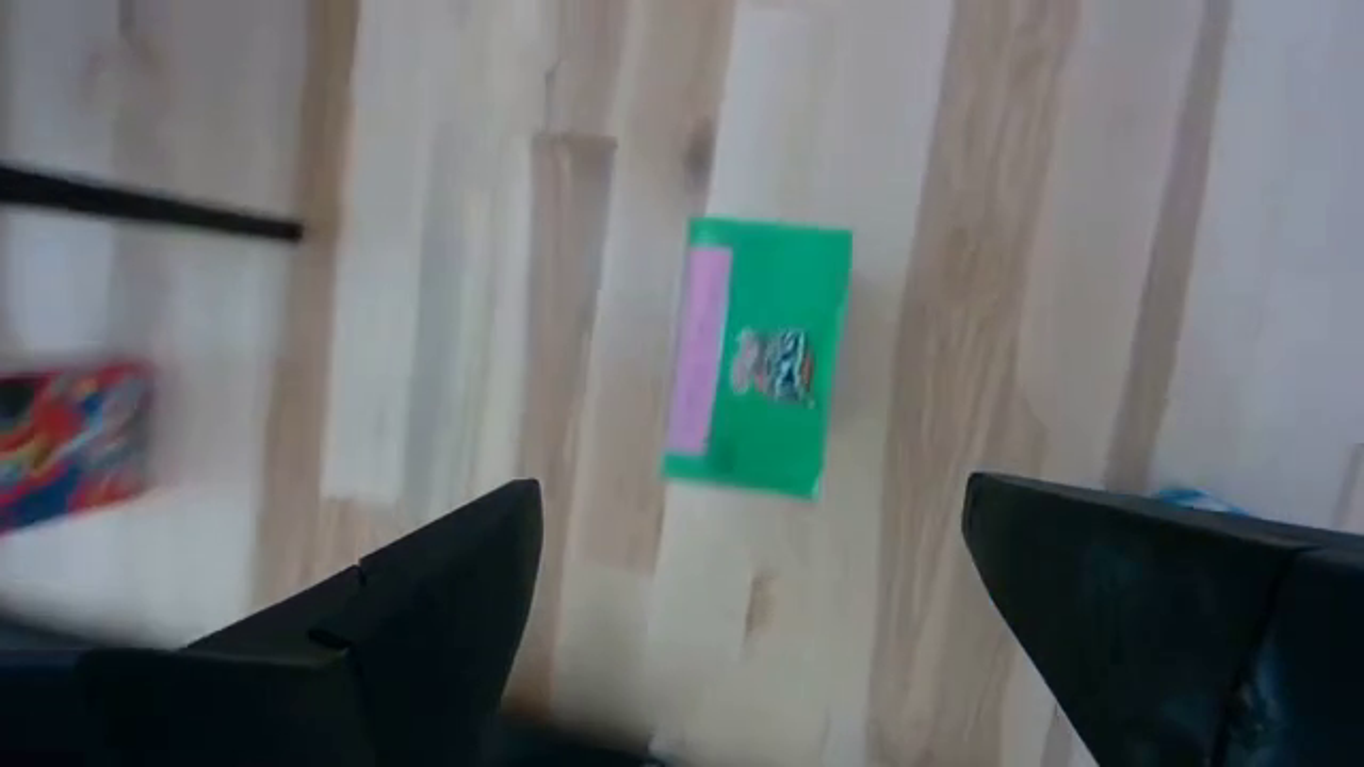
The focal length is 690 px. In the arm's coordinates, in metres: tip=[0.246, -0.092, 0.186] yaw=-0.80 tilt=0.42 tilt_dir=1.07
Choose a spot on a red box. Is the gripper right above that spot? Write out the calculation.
Red box: at (77, 403)
Going straight down, the gripper lands at: (765, 477)
Error right in the image ≈ -0.322 m
Error up in the image ≈ 0.026 m
Image right, in the arm's axes = (cos(yaw), sin(yaw)) = (cos(-0.80), sin(-0.80)) = (0.697, -0.717)
Image up, in the arm's axes = (-sin(yaw), cos(yaw)) = (0.717, 0.697)
Move = error right × image right + error up × image up = -0.322 × (0.697, -0.717) + 0.026 × (0.717, 0.697) = (-0.206, 0.249) m
New position = tip + move = (0.246, -0.092) + (-0.206, 0.249) = (0.040, 0.157) m
Distance to move = √((-0.206)² + 0.249²) = 0.323 m
Lined up (within 0.02 m)? 0.323 ≥ 0.02, so no
